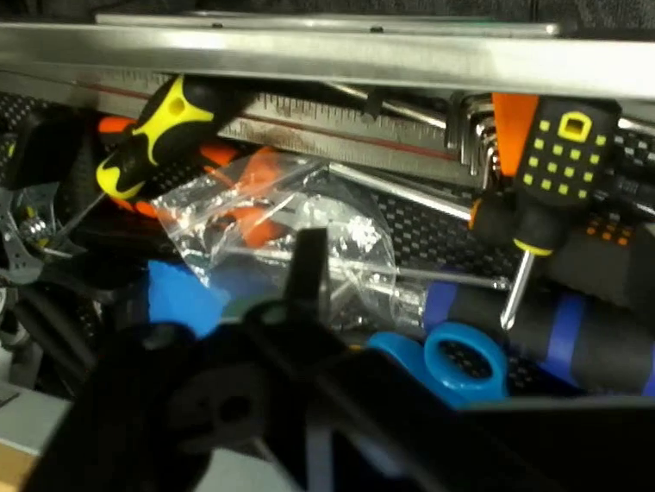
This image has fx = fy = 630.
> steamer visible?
nope
> What's the z-distance of the surface at (x=365, y=279) from the camera? [inches] A rough figure will do.
Depth: 14 inches.
> Give the pixel coordinates of a stubby black screwdriver.
(x=560, y=160)
> Say whether the surface at (x=608, y=91) sits closer to the lens than the surface at (x=63, y=469) does.
nope
